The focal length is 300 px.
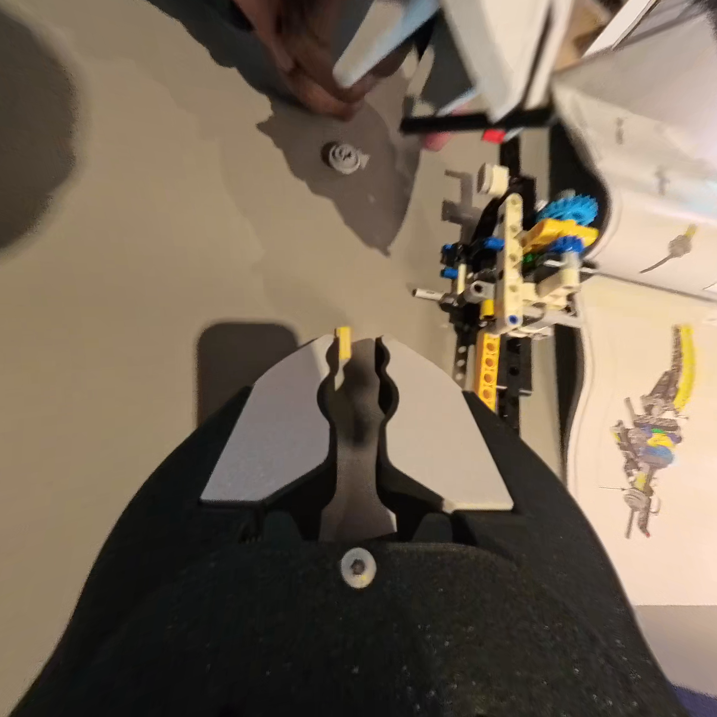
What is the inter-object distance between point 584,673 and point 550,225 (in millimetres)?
145

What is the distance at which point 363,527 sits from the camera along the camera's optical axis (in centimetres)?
14.2

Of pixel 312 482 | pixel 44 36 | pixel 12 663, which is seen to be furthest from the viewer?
pixel 44 36

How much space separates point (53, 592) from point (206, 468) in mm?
112

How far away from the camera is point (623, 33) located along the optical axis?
0.241 metres

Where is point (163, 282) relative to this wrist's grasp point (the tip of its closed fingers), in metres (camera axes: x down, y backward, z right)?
(-0.028, -0.002, -0.094)

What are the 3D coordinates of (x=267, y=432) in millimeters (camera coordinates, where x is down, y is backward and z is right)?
(19, -79, -24)

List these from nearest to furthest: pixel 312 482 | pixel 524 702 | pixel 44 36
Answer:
pixel 524 702
pixel 312 482
pixel 44 36

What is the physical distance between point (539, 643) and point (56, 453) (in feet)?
0.559

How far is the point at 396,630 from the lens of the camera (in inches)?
1.70

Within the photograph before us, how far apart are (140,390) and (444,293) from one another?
0.159 m

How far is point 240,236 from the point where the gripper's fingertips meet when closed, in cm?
8.5

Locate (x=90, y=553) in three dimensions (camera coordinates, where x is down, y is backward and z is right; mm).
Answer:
(77, -119, -106)

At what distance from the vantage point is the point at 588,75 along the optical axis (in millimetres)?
246

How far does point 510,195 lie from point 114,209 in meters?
0.198

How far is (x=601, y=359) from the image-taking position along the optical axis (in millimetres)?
168

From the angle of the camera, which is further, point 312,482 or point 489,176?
point 489,176

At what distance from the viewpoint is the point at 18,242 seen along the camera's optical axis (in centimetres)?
13.7

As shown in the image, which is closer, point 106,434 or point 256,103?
point 106,434

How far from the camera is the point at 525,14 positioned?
0.219 feet

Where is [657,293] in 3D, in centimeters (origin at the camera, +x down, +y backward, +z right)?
(-4.3, -19.7, 19.6)

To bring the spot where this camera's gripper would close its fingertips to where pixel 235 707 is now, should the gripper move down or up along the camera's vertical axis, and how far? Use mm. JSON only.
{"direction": "down", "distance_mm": 51}

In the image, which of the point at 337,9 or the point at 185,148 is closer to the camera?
the point at 337,9

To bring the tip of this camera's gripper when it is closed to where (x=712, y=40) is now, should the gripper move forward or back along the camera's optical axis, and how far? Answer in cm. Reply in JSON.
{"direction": "forward", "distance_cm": 15.2}

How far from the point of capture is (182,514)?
61mm

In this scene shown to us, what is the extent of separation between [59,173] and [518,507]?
0.762 feet

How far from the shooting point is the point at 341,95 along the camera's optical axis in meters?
0.152
